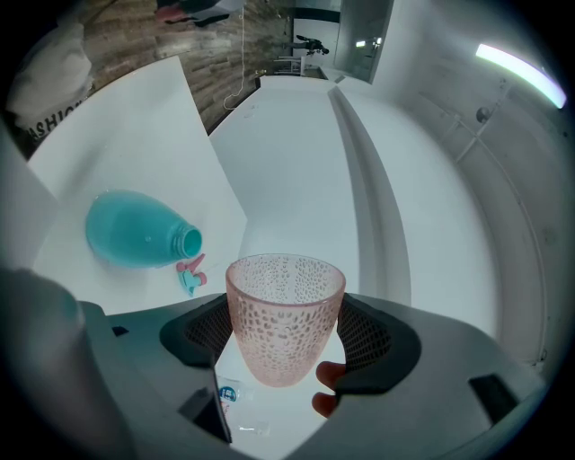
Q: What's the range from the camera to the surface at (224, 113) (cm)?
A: Close to 131.6 centimetres.
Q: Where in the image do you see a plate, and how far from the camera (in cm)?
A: This photo doesn't show any plate.
